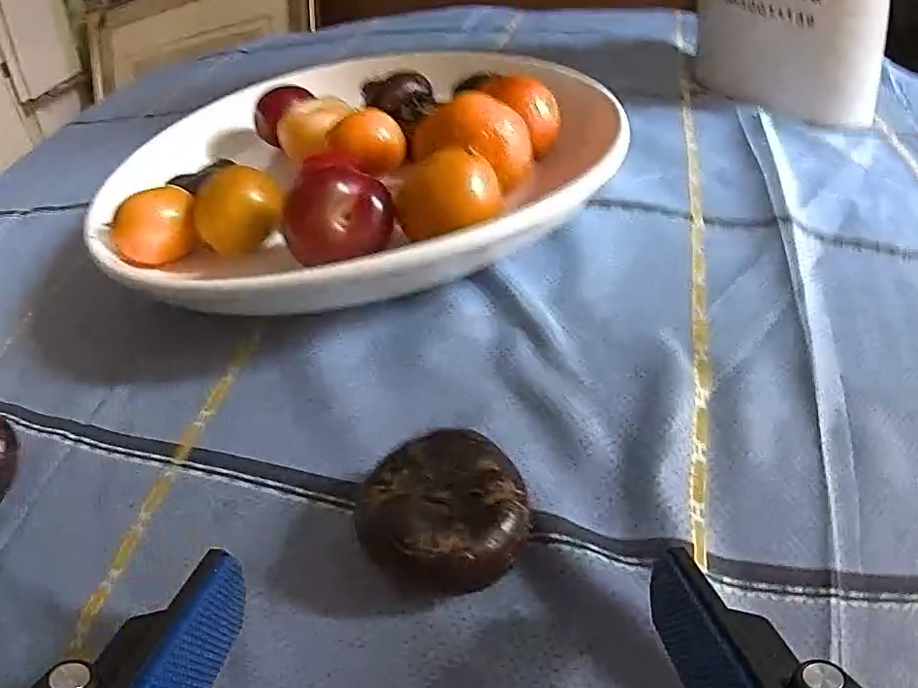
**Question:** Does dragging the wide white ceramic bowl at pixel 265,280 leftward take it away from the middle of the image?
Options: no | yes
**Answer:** yes

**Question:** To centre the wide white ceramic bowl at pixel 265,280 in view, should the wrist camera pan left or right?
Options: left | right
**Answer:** left

